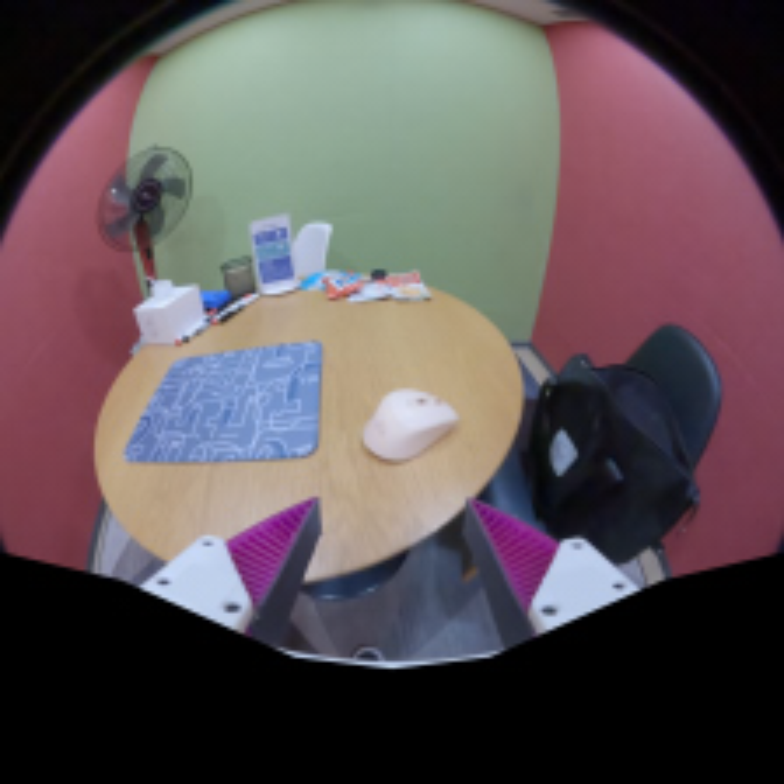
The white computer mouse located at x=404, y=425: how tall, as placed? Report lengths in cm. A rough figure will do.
5 cm.
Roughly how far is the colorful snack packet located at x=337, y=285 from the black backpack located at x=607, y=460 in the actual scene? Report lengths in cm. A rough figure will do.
65 cm.
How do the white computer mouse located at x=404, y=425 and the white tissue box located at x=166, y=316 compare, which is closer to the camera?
The white computer mouse.
